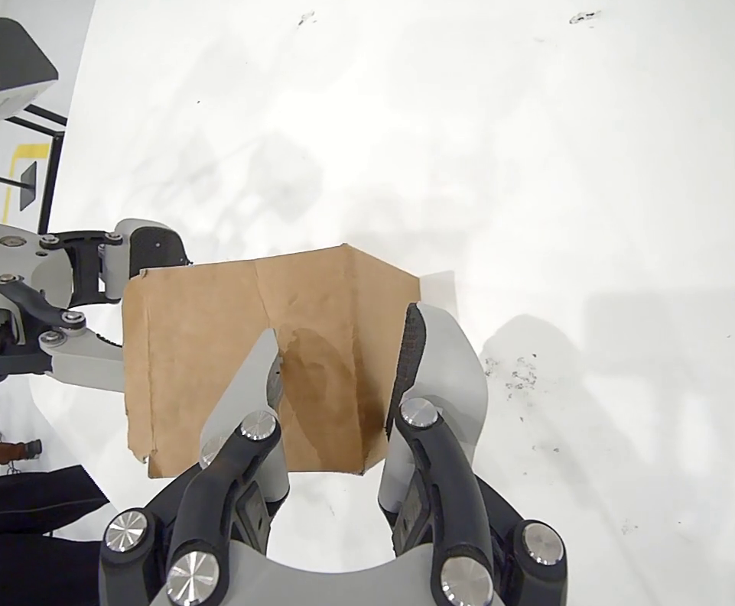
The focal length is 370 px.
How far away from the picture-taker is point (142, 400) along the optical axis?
141 mm

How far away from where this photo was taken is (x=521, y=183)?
0.179m

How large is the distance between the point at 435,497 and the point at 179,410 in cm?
11.2

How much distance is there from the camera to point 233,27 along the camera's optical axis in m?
0.295

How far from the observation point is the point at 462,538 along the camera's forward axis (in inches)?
2.35

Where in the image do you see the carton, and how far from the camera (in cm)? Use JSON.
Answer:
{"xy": [207, 351], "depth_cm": 13.0}

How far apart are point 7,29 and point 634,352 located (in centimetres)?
30.2

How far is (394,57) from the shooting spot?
8.64 inches

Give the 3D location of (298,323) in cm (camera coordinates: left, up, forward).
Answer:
(2.5, -0.8, 12.3)

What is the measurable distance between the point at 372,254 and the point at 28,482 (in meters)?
1.051

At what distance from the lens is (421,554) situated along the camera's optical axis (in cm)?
6.0

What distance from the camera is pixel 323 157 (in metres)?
0.240

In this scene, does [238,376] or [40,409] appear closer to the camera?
[238,376]

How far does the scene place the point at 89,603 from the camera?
710 mm

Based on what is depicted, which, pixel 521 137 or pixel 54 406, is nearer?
pixel 521 137

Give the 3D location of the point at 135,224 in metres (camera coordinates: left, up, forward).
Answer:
(0.145, 0.048, 0.219)

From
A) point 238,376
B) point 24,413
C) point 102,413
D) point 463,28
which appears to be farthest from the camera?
point 24,413

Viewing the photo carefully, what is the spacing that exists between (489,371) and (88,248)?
0.229 m
